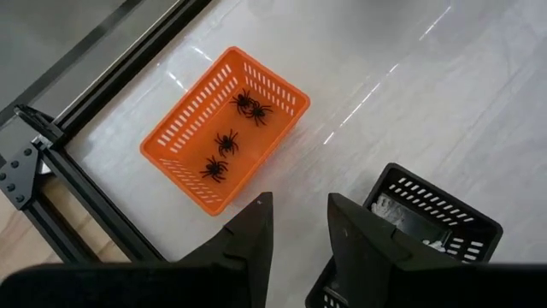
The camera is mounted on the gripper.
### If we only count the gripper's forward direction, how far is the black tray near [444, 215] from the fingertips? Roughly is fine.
~6 in.

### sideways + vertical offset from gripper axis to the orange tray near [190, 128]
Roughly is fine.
Left: 4 in / down: 1 in.

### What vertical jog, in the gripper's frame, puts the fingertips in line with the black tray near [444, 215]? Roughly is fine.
Down: 4 in.

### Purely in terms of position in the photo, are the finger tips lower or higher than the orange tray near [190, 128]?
Lower.

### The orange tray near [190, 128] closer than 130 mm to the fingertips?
No.

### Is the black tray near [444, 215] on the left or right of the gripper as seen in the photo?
Right.

